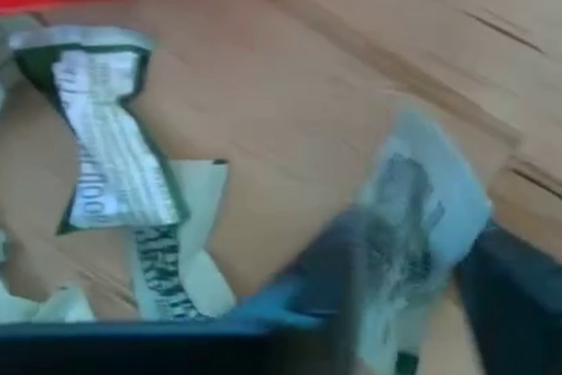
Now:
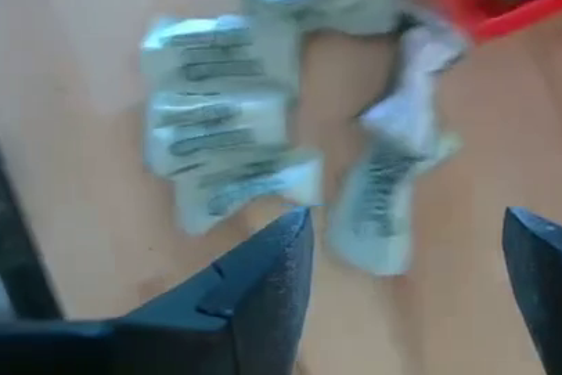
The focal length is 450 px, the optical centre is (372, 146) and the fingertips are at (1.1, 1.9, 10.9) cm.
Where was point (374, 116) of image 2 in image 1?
[77, 217]
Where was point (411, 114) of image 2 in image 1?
[118, 180]
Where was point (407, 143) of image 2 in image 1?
[144, 214]
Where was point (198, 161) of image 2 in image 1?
out of view
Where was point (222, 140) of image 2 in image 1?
out of view
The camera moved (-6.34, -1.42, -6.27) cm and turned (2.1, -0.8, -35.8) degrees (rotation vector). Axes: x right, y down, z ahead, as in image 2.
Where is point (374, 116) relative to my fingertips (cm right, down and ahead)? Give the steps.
In image 1: (77, 217)
Lens distortion: small
Corrected for the turn = (77, 217) rotated by (-2.1, 0.8, 35.8) degrees = (95, 49)
Parallax in x = 95 - 374 = -279 px
Pixels from centre = 95 - 372 = -277 px
Depth = (focal length * move right - pixels from centre * move ahead) / parallax = (450 * (-6.34) - (-277) * (-6.27)) / (-279) = (-2853 - 1736.79) / (-279) = -4589.79 / (-279) = 16.5 cm
Right of the camera = (x - centre x) * depth / focal length = (374 - 372) * 16.5 / 450 = 0.1 cm
Down from the camera = (y - centre y) * depth / focal length = (116 - 146) * 16.5 / 450 = -1.1 cm
Offset = (right, down, depth) - fingertips = (0.1, -1.1, 16.5) - (1.1, 1.9, 10.9) = (-1.0, -3.0, 5.6) cm
Would closing now pinch that exact spot? no
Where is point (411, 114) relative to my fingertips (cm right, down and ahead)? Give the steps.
In image 1: (118, 180)
Lens distortion: small
Corrected for the turn = (118, 180) rotated by (-2.1, 0.8, 35.8) degrees = (149, 44)
Parallax in x = 149 - 411 = -262 px
Pixels from centre = 149 - 372 = -223 px
Depth = (focal length * move right - pixels from centre * move ahead) / parallax = (450 * (-6.34) - (-223) * (-6.27)) / (-262) = (-2853 - 1398.21) / (-262) = -4251.21 / (-262) = 16.2 cm
Right of the camera = (x - centre x) * depth / focal length = (411 - 372) * 16.2 / 450 = 1.4 cm
Down from the camera = (y - centre y) * depth / focal length = (114 - 146) * 16.2 / 450 = -1.2 cm
Offset = (right, down, depth) - fingertips = (1.4, -1.2, 16.2) - (1.1, 1.9, 10.9) = (0.3, -3.1, 5.3) cm
Would closing now pinch that exact spot? no
